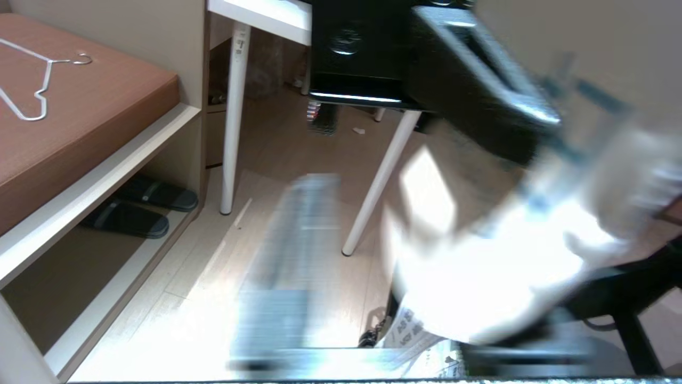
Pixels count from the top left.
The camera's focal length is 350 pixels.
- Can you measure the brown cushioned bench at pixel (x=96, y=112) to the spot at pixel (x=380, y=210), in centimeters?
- 107.3 centimeters
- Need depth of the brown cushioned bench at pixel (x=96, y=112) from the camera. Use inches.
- 26.4 inches
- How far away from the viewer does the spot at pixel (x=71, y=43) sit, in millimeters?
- 808 millimeters
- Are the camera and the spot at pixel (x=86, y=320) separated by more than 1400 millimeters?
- no
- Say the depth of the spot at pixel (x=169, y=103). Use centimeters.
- 87.7 centimeters
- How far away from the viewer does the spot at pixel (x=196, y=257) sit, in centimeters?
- 108.0 centimeters
